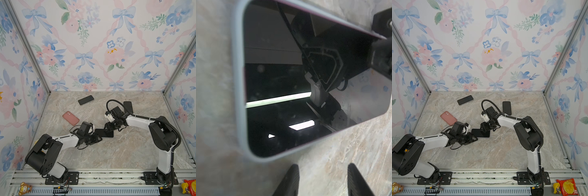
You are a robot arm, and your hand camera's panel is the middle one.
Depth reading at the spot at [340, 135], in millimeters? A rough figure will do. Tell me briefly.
Approximately 123 mm.
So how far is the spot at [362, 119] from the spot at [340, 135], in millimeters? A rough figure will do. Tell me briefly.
Roughly 31 mm in a straight line.
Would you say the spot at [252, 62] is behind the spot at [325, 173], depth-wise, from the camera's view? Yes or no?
no
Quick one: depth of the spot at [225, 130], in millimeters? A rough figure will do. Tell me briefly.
Close to 72 mm.
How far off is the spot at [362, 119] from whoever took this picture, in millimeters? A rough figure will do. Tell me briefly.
Depth: 130 mm.
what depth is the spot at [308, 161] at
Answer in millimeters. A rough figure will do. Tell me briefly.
That's 106 mm.
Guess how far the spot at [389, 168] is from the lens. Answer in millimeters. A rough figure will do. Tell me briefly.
The depth is 232 mm.
